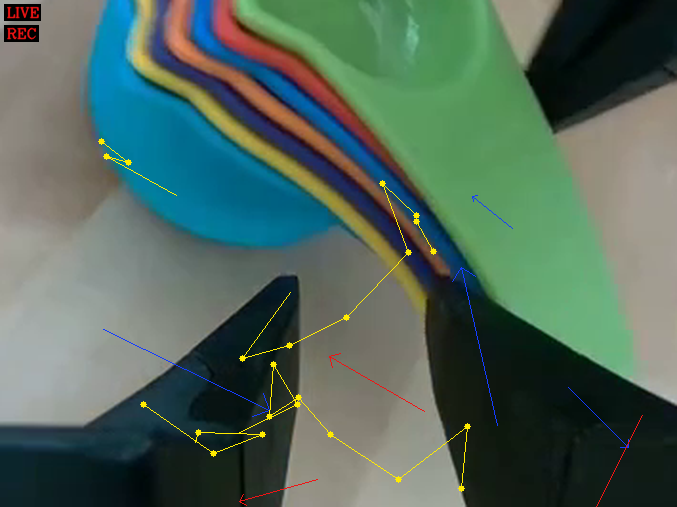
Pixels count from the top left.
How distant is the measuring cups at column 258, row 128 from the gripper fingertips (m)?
0.035 m.
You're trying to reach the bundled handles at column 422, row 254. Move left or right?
Right.
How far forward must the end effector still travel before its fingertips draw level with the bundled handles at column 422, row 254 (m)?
0.007 m.
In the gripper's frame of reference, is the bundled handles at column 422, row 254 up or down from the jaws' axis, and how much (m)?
Up by 0.006 m.
